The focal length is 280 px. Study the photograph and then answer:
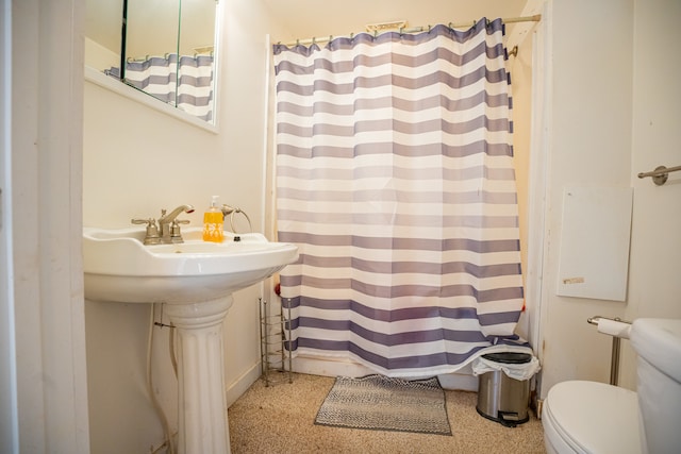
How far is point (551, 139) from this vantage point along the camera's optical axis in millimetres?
1312

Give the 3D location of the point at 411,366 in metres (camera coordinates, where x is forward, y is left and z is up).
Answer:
(1.45, -0.36, -0.71)

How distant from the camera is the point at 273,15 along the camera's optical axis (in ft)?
5.59

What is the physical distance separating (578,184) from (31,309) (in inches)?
69.2

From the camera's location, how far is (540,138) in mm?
1380

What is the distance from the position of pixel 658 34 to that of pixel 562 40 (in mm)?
325

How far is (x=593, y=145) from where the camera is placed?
1.28 meters

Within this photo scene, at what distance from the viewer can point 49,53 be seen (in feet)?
1.12

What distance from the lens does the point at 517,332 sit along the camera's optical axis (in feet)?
5.06

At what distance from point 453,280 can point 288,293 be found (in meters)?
0.88

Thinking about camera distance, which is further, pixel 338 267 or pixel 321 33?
pixel 321 33

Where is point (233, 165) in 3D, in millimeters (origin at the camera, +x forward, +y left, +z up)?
(1388, 523, 302)

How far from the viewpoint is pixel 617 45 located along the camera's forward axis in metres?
1.26

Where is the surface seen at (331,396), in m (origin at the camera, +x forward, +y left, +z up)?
(1.46, 0.05, -0.87)

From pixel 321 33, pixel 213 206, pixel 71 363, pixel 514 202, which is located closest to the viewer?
pixel 71 363

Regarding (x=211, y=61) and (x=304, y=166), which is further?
(x=304, y=166)

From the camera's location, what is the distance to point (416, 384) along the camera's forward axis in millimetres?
1577

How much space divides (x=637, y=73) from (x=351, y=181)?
1339 millimetres

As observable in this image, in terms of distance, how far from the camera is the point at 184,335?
82cm

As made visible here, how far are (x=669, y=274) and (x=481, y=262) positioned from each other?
2.13ft

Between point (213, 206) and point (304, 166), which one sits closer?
point (213, 206)

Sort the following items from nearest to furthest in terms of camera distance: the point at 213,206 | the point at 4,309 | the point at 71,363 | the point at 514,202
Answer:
1. the point at 4,309
2. the point at 71,363
3. the point at 213,206
4. the point at 514,202

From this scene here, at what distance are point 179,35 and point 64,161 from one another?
3.29ft
